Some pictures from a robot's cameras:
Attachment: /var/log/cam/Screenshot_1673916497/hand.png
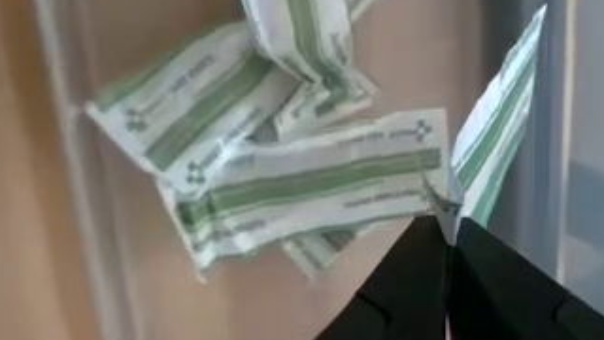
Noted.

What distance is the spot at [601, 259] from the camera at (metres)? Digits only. 0.255
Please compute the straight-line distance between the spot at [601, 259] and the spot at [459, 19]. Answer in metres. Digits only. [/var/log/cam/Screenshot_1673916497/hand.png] 0.134
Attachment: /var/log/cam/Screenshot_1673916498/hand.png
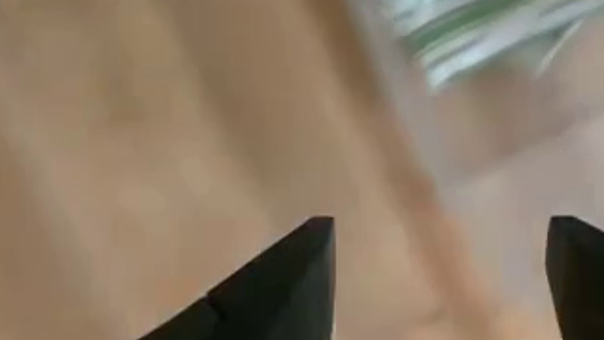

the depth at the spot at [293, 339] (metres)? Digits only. 0.078
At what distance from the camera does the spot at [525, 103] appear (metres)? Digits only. 0.220
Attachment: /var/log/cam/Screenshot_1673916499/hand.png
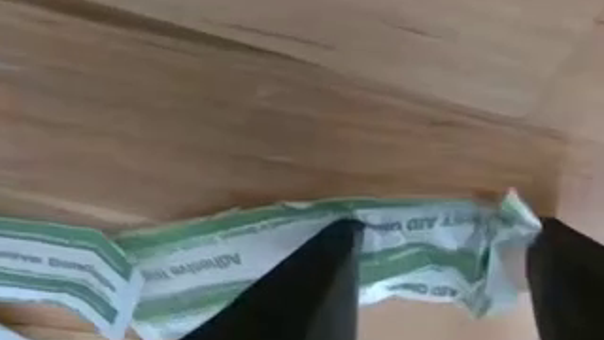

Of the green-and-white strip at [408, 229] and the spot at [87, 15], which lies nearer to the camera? spot at [87, 15]
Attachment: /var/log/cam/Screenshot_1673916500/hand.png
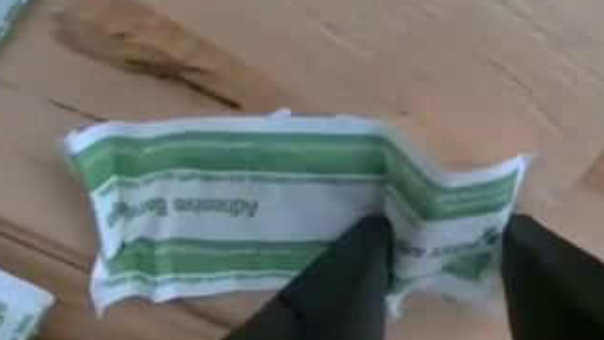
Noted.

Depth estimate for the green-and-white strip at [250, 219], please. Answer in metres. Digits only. 0.090
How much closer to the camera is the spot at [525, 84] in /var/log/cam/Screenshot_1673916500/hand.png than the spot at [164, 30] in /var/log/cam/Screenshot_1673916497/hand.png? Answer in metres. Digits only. 0.088
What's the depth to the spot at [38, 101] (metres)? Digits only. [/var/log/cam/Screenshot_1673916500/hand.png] 0.082
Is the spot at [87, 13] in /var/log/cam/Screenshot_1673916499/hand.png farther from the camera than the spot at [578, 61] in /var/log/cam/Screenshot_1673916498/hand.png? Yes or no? No
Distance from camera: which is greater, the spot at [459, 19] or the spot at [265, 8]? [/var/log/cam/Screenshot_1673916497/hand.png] spot at [459, 19]
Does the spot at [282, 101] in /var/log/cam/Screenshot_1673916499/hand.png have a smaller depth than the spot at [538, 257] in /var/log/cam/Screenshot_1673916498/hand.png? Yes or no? Yes
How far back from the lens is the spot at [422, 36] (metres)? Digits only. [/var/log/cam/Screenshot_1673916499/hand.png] 0.071
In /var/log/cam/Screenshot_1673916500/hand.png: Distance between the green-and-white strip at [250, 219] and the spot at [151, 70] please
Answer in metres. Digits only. 0.025
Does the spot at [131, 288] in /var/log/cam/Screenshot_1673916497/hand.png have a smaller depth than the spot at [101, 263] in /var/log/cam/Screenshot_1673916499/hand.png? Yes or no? No
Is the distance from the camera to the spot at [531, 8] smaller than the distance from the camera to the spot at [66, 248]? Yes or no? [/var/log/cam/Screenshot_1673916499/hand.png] Yes
